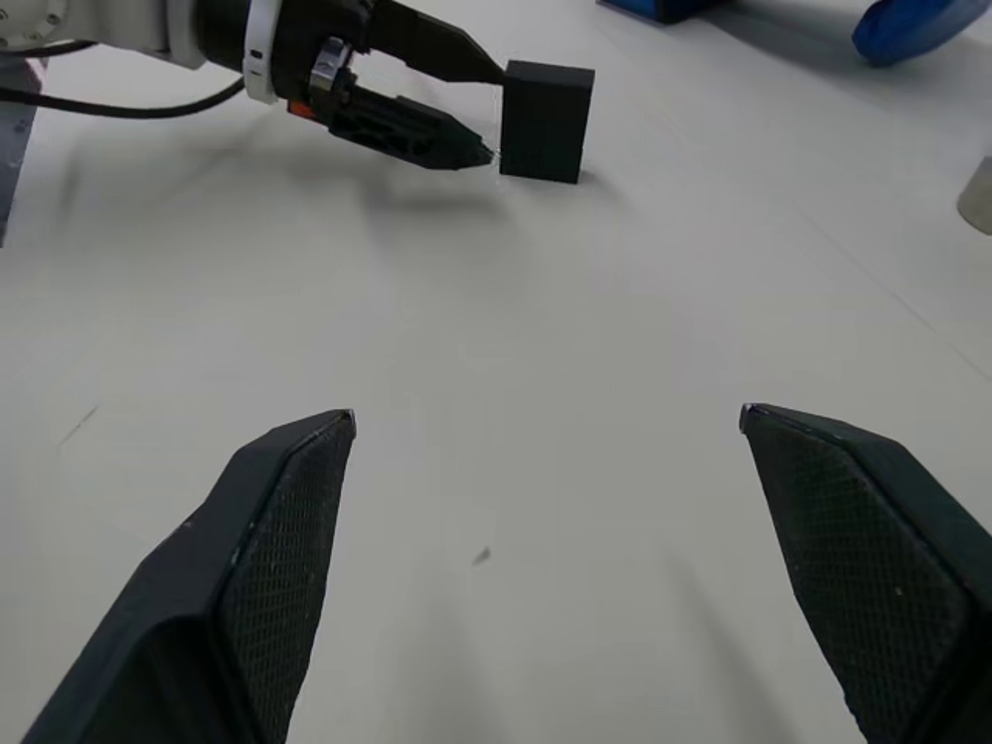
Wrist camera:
Prompt: Does the box surpass 0.07 m in width? Write 1 for yes and 0 for no.
Response: 0

Prompt: Give the depth of the box relative to the camera. In metres, please. Reply in plain English.
Response: From the lens, the box is about 0.312 m away.

